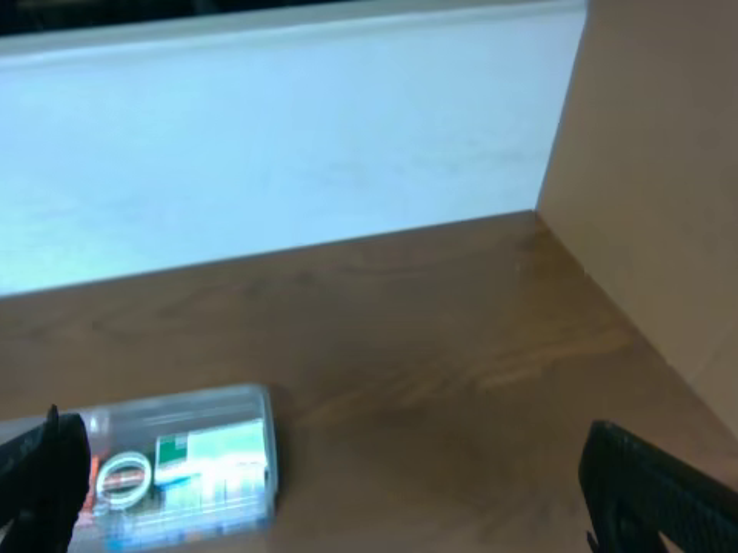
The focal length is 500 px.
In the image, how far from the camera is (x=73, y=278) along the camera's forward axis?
2.598 feet

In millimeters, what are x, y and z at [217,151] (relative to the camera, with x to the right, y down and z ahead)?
(-223, -184, 717)

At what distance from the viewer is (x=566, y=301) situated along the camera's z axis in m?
0.796

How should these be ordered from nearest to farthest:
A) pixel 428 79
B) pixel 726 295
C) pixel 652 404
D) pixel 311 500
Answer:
pixel 311 500
pixel 726 295
pixel 652 404
pixel 428 79

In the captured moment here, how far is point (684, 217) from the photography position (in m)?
0.646

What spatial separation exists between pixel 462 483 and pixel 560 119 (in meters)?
0.608

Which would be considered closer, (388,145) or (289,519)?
(289,519)

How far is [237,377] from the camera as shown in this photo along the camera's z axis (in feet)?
2.232

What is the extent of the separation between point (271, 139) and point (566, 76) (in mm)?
472

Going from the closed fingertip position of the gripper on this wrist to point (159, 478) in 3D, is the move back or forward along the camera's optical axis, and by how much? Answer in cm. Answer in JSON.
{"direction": "forward", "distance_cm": 42.4}

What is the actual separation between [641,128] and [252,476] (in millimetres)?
659

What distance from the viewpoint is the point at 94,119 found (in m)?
0.638

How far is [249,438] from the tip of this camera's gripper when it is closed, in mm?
490

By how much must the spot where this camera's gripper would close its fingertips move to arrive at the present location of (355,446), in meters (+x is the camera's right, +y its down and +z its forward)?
(-0.010, 0.173, 0.515)

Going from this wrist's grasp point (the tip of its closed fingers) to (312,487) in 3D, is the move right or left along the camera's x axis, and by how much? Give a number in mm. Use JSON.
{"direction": "left", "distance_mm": 58}

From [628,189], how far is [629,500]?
2.429 feet

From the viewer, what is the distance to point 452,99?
2.532ft

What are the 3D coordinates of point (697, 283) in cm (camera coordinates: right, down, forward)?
(40.7, 0.9, 64.6)

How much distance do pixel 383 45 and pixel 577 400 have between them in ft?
1.776

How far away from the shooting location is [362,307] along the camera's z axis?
30.77 inches

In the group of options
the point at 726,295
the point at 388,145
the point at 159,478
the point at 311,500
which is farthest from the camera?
the point at 388,145

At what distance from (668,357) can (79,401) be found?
0.807 m

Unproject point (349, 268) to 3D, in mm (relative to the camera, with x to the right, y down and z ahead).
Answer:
(-34, -14, 848)

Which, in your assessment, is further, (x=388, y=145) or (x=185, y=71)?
(x=388, y=145)

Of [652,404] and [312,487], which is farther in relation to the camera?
[652,404]

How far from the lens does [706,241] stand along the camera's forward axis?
623mm

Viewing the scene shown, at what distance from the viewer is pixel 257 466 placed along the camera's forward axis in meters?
0.528
